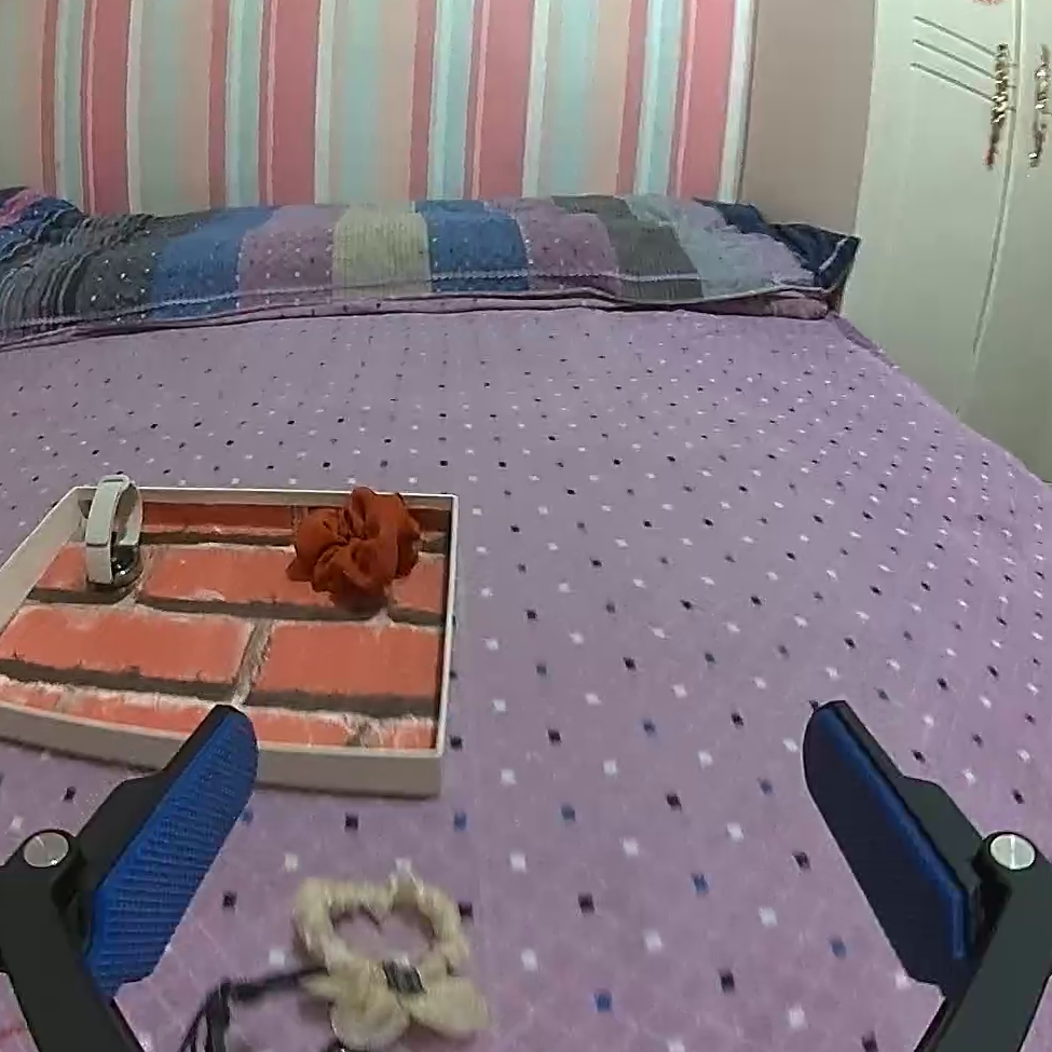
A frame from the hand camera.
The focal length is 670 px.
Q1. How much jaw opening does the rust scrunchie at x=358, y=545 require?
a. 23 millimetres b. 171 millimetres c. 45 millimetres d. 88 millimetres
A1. d. 88 millimetres

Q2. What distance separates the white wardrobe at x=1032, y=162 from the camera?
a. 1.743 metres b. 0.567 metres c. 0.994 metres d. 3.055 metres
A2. c. 0.994 metres

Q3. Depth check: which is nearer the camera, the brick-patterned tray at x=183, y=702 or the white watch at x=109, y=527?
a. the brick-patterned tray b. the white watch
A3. a. the brick-patterned tray

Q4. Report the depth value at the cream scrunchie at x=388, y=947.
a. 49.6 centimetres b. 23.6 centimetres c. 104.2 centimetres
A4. b. 23.6 centimetres

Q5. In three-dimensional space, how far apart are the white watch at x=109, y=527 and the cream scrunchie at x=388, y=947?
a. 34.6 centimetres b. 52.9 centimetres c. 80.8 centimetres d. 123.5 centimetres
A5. a. 34.6 centimetres

